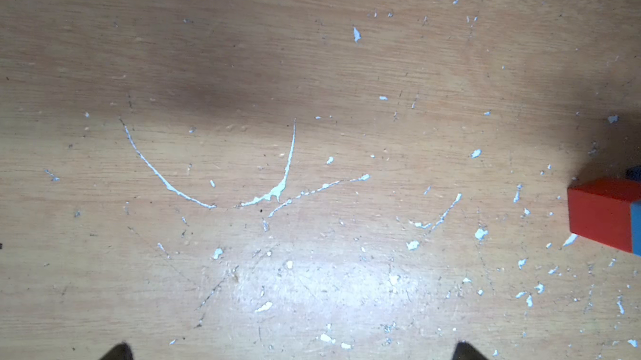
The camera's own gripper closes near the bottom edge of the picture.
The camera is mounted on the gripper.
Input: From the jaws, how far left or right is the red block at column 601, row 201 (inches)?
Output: 8.4 inches right
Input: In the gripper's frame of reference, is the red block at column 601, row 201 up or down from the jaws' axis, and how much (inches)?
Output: 1.0 inches down
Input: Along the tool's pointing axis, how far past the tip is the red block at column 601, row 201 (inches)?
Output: 4.8 inches
